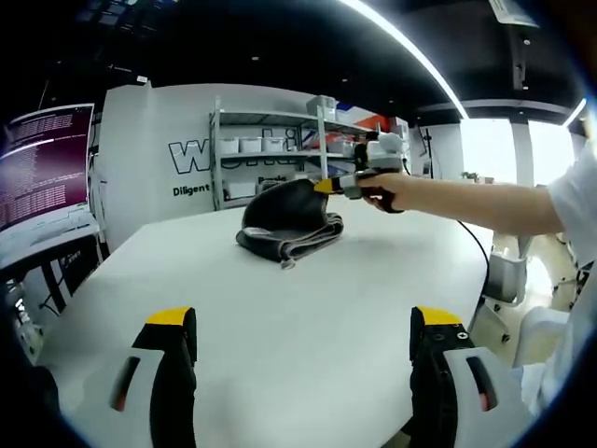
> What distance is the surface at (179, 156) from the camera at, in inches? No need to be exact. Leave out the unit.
88
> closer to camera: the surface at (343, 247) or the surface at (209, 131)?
surface at (343, 247)
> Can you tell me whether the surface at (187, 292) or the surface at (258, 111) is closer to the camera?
surface at (187, 292)
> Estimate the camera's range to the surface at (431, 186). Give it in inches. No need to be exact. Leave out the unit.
10
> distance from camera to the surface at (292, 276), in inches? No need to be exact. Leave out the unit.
11
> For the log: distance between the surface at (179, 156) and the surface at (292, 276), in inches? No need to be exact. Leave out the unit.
108
